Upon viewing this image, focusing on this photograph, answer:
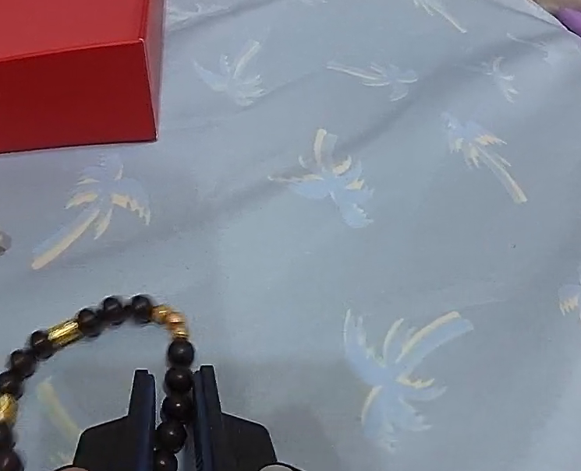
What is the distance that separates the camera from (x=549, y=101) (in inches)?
10.63

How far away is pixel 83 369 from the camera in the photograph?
0.122 metres

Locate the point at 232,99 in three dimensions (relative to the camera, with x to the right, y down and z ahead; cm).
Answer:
(-2.5, -6.4, 22.0)

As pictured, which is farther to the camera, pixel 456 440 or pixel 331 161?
pixel 331 161

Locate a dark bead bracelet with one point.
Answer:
(86,324)

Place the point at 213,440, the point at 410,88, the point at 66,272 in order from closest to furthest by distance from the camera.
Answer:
the point at 213,440 < the point at 66,272 < the point at 410,88

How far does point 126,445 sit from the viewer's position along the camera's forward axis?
8.4 cm

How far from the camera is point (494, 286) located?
16.2cm

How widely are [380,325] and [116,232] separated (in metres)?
0.093

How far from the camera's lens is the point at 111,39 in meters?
0.234

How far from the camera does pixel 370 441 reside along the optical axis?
0.392 ft

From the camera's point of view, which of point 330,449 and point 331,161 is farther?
point 331,161

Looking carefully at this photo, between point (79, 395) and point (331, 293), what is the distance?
81 millimetres

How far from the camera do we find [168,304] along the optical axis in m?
0.140

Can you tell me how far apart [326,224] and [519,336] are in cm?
7.8

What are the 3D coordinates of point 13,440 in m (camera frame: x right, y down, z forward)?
(-0.071, 0.055, 0.103)

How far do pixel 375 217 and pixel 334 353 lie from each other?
5.8 centimetres

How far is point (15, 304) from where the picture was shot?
0.434 feet
